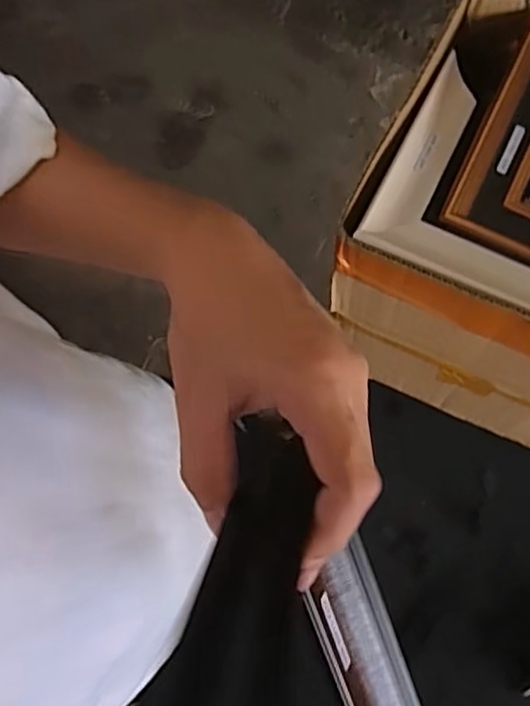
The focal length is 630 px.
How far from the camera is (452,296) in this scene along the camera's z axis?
42.6cm

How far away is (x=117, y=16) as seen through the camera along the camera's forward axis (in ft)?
6.049

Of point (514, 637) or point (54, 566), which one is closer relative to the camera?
point (54, 566)

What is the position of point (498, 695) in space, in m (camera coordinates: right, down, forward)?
(0.224, 0.323, 0.569)

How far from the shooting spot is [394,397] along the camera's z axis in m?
0.671

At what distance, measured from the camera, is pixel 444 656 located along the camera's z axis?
1.937ft

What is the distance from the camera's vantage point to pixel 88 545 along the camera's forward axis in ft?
1.209

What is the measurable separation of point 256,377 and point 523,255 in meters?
0.278

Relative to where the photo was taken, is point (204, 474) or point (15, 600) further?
point (15, 600)

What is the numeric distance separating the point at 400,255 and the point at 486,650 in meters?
0.410

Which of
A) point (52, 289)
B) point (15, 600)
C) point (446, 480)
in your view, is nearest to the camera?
point (15, 600)

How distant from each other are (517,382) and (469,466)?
0.183 meters

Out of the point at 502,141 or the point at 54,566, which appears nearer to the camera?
the point at 54,566

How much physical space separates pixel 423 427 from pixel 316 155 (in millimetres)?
1144

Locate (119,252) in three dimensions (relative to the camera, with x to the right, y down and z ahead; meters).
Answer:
(-0.067, -0.048, 0.312)

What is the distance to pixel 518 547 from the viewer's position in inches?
24.15

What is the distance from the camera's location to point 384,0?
5.583ft

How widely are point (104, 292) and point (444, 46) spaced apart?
352 millimetres

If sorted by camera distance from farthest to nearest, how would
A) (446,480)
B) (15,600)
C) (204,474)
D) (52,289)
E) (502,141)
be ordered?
(446,480), (52,289), (502,141), (15,600), (204,474)

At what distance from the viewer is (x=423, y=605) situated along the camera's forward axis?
61.5 cm

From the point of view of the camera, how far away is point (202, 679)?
628 mm

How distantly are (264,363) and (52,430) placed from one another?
0.494ft

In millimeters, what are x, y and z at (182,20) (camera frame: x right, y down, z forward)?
(-212, -923, 1791)
